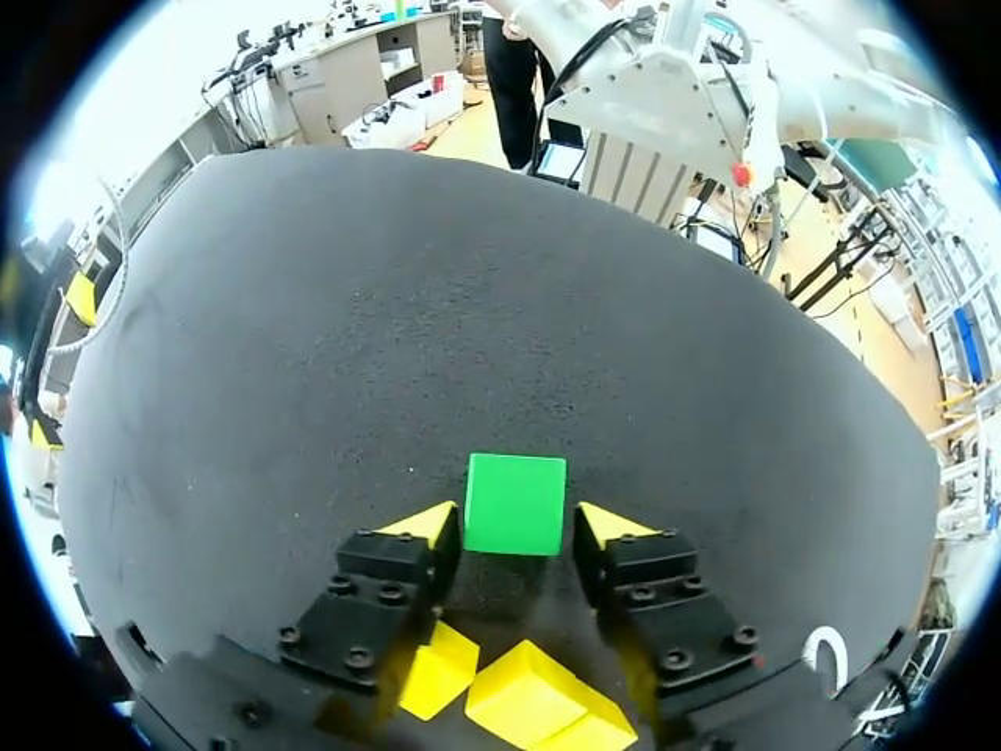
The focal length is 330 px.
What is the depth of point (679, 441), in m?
0.13
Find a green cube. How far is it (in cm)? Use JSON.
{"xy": [516, 504], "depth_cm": 9.5}
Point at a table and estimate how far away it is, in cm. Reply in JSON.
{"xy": [471, 313], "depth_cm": 15.1}
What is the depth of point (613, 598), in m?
0.06
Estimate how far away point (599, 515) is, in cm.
9.7
